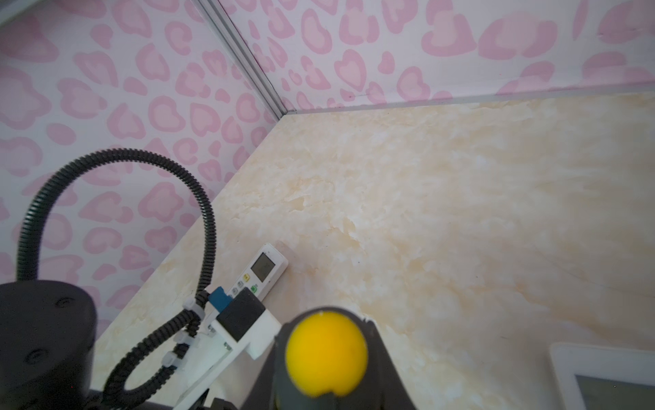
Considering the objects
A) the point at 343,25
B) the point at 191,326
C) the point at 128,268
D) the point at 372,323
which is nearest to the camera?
the point at 372,323

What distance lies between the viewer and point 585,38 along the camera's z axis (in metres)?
0.24

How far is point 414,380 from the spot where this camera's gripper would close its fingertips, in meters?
0.14

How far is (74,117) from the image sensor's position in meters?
0.42

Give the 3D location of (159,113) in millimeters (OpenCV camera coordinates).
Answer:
(-368, -192, 506)

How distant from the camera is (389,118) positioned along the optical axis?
0.39 metres

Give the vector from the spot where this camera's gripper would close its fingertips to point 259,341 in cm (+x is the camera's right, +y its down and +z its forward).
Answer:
(-5.0, 4.8, 8.3)

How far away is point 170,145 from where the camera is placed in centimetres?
53.2

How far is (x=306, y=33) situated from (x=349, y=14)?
108mm

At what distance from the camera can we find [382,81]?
425mm

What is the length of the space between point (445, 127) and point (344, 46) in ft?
0.78

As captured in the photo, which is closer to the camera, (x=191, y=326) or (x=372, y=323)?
(x=372, y=323)

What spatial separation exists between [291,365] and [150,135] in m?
0.61

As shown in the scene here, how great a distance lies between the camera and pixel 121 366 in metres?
0.15

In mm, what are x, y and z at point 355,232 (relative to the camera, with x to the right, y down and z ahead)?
(39, 32, 292)

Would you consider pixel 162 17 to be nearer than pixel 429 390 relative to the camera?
No

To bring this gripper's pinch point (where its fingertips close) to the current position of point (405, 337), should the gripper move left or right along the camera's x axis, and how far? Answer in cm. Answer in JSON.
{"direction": "right", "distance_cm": 7.2}

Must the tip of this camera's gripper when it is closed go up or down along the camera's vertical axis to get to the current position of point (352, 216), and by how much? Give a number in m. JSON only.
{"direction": "up", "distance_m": 0.037}

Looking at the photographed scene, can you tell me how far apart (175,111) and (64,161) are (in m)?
0.21

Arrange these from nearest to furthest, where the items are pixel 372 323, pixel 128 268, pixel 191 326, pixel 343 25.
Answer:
pixel 372 323, pixel 191 326, pixel 343 25, pixel 128 268

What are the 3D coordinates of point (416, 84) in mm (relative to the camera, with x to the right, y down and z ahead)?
(156, -194, 391)

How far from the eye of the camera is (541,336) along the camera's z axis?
0.537ft

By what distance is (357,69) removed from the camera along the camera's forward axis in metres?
0.44

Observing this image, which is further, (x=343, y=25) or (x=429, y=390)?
(x=343, y=25)

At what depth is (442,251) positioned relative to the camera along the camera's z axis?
9.00 inches

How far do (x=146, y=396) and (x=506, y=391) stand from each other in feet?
0.81

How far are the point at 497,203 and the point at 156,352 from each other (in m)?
0.49
